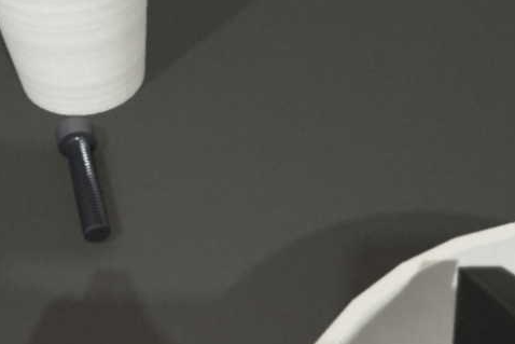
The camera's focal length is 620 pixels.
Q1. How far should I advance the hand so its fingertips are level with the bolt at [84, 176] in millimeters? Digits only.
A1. 73

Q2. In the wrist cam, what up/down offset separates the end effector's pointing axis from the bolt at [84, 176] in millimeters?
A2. 12 up

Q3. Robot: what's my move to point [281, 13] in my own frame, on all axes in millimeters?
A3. 27 right; 66 up; 160 forward

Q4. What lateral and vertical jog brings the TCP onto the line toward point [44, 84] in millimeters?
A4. 58 left; 39 up

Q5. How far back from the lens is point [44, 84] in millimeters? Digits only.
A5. 209

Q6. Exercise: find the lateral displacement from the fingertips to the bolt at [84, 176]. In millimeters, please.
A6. 40 left

